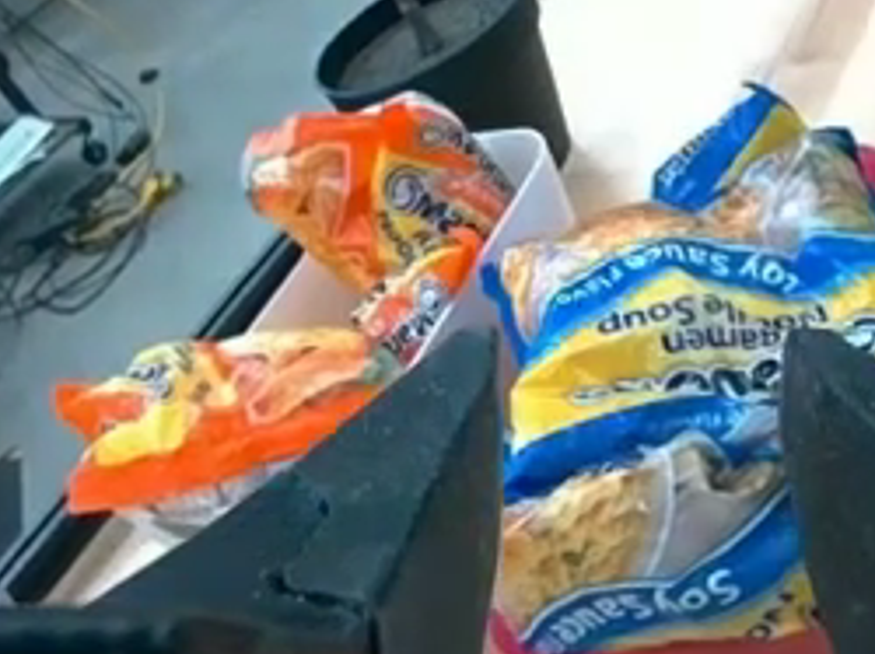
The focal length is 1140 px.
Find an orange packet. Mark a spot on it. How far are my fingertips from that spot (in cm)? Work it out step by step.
Where the fingertips would meet: pixel (647, 378), depth ≈ 11.0 cm
Orange packet: pixel (218, 410), depth ≈ 37.7 cm
Ahead = object depth − fingertip depth = 37.7 − 11.0 = 26.7 cm
Right of the fingertips ≈ -11.8 cm
Down from the fingertips ≈ 5.8 cm
Distance = √(ahead² + right² + down²) = √(26.7² + (-11.8)² + 5.8²) = 29.8 cm
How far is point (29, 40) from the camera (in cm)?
437.7
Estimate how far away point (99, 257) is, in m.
3.099
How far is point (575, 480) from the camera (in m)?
0.262
